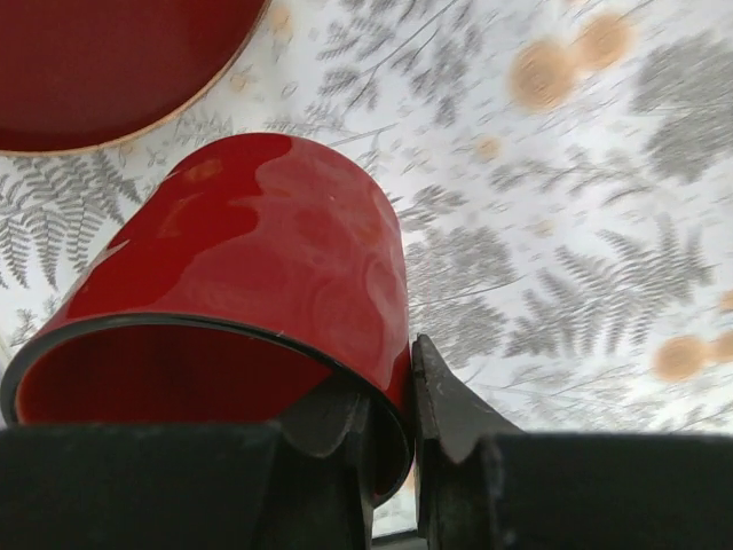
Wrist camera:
Figure out whether the red mug at pixel x=258, y=252 or the surface at x=76, y=258 is nearer the camera.
In the comparison between the surface at x=76, y=258 and the red mug at pixel x=258, y=252, the closer to the camera is the red mug at pixel x=258, y=252.

the camera and the red plate at pixel x=64, y=69 more than 200 mm apart?
yes

Now determine: the surface at x=458, y=206 or the surface at x=170, y=217, which is farther from the camera?
Of the surface at x=458, y=206 and the surface at x=170, y=217, the more distant from the viewpoint is the surface at x=458, y=206.

which one closer to camera, the surface at x=196, y=458 or the surface at x=576, y=195?
Of the surface at x=576, y=195 and the surface at x=196, y=458, the one nearer the lens is the surface at x=196, y=458.

